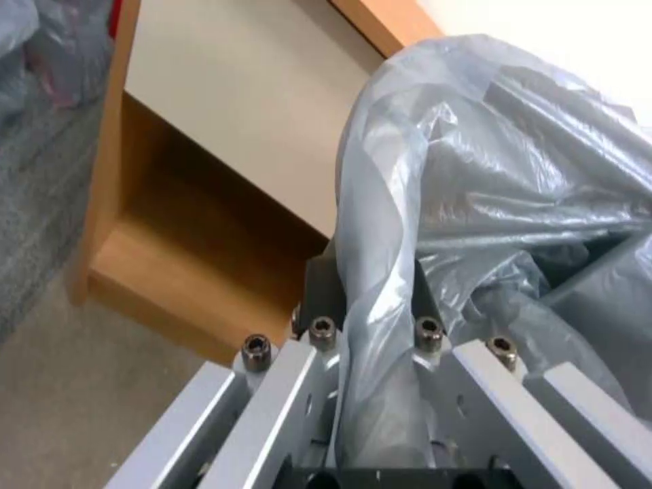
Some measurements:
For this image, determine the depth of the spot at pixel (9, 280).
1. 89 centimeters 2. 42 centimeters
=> 2. 42 centimeters
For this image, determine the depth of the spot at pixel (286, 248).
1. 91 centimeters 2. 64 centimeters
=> 2. 64 centimeters
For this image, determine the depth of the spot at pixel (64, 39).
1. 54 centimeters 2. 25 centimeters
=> 1. 54 centimeters
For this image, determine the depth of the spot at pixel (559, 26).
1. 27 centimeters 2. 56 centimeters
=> 2. 56 centimeters
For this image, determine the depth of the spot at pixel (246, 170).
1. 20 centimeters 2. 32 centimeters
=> 2. 32 centimeters
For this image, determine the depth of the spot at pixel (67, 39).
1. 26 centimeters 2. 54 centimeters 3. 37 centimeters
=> 2. 54 centimeters
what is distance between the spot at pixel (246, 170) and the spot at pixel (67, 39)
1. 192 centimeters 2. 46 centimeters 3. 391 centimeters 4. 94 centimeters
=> 2. 46 centimeters
